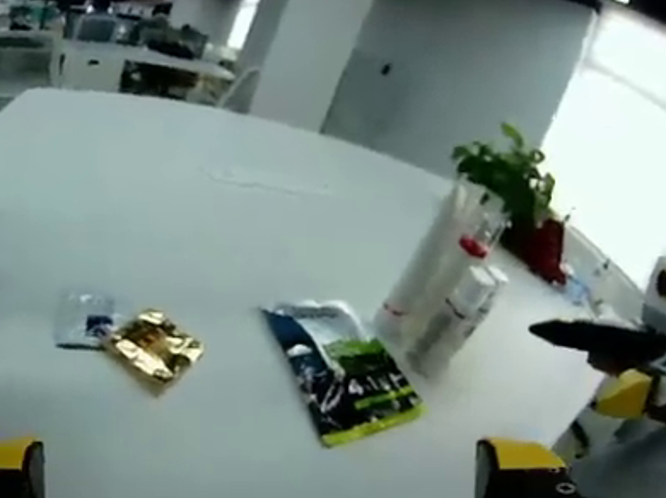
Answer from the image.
### Is the surface at x=414, y=62 less than 430cm away from where the picture was taken? (yes/no)
Yes.

### distance camera the surface at x=479, y=132
Reply in plain English.
The camera sees the surface at x=479, y=132 at a depth of 265.3cm.

### Could you estimate how far the surface at x=99, y=19 is from the camera? Reply in plain English.
The distance from the camera to the surface at x=99, y=19 is 243.3cm.

### Give me the range from the camera to the surface at x=5, y=198. Reply in plain English.
The surface at x=5, y=198 is at a depth of 29.7cm.

### What depth does the camera see the surface at x=499, y=261 at? Reply in plain English.
The camera sees the surface at x=499, y=261 at a depth of 92.5cm.

### Does the surface at x=304, y=394 sit beyond the 55cm mark from the camera? (yes/no)
No.

### how about the surface at x=499, y=406, is it farther than 70cm from the camera
(yes/no)
No.

### What's the as-the-crow-flies distance from the surface at x=479, y=132 to the surface at x=499, y=261? Reply in plain English.
Straight-line distance, the surface at x=479, y=132 to the surface at x=499, y=261: 211.4cm.

